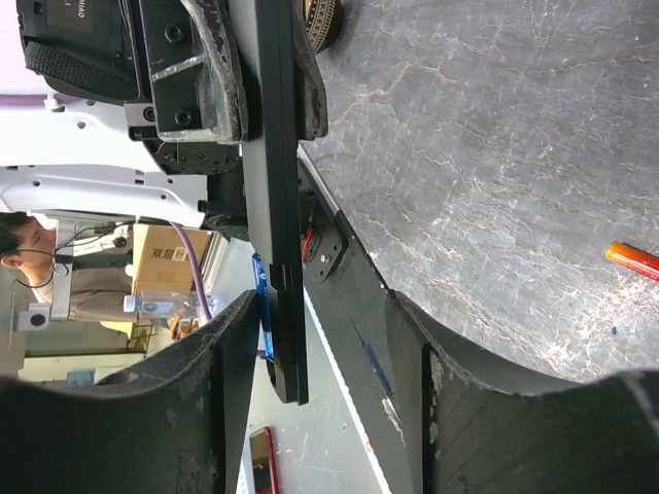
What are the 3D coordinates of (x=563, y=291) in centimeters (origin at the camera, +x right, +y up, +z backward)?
(14.5, -2.7, -24.6)

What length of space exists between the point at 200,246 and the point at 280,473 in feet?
1.87

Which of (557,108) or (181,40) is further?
(557,108)

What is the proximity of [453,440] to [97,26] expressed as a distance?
0.25 metres

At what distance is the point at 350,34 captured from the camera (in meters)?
0.50

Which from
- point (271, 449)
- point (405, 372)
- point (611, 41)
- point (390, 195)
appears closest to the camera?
point (405, 372)

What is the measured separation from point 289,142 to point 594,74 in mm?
235

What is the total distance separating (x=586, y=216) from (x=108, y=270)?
146.1 cm

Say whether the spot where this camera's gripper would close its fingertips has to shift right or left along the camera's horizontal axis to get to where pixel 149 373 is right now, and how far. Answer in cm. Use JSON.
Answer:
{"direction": "left", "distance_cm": 3.2}

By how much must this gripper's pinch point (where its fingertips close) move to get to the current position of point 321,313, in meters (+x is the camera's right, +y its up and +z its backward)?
(-0.005, -0.061, -0.339)

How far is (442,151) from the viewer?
346 mm

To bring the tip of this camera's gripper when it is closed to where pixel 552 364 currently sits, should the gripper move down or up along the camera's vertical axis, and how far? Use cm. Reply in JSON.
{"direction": "down", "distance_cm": 5.5}

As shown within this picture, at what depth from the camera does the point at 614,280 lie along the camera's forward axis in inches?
8.76

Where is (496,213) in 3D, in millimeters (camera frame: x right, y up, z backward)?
(123, 25, -293)

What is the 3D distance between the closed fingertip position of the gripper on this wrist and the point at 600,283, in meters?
0.18

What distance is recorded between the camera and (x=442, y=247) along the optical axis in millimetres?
336

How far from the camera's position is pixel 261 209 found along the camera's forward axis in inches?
4.42

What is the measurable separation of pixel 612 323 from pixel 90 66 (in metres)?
0.32

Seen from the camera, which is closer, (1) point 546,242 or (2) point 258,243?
(2) point 258,243

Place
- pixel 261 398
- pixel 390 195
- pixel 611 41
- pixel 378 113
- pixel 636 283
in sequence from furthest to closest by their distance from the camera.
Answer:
pixel 261 398 → pixel 378 113 → pixel 390 195 → pixel 611 41 → pixel 636 283

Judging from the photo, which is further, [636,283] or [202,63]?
[636,283]

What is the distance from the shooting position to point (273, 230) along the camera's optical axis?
0.11m

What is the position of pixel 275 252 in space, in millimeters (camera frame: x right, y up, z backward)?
(-14, -1, -111)

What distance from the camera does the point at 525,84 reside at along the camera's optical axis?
11.05 inches

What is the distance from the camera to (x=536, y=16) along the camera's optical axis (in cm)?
27.7

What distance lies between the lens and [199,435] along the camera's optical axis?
0.236ft

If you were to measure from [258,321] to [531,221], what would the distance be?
0.696 feet
